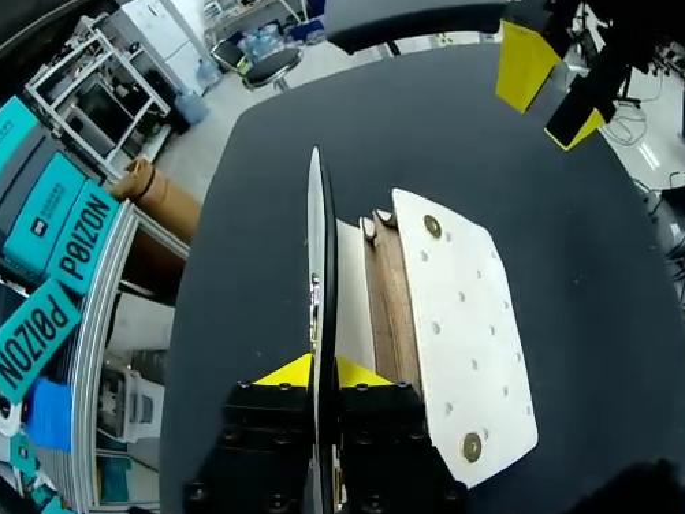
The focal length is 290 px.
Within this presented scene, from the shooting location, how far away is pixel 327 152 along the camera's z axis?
0.441 m

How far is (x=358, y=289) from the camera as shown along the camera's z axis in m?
0.162

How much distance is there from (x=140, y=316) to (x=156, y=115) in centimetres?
320.7

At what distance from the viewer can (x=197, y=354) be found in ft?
1.132

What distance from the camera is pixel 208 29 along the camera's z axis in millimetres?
3249

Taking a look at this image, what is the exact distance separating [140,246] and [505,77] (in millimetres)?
1396

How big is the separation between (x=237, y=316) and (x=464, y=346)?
287 millimetres

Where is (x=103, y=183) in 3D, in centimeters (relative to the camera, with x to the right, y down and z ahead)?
(-215.6, -67.0, 190.1)

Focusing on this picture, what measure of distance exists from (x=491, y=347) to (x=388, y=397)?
12.9 centimetres

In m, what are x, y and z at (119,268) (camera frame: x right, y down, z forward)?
(-0.667, 0.036, 0.683)

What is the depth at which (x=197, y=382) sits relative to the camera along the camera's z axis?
0.324 m

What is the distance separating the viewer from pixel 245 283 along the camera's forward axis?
373 mm

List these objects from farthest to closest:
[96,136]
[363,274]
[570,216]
[96,136], [570,216], [363,274]

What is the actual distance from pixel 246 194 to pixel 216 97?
3.791m

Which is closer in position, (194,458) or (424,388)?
(424,388)

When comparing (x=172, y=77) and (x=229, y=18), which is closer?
(x=172, y=77)

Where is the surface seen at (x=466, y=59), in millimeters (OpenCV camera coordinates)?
(265, -404, 455)

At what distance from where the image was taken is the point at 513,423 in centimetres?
15.1

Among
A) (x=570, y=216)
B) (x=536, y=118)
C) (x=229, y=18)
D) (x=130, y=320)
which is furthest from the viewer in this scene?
(x=229, y=18)

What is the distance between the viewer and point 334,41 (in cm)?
81.6

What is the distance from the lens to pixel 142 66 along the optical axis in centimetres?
250.1

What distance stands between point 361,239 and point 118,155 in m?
3.553
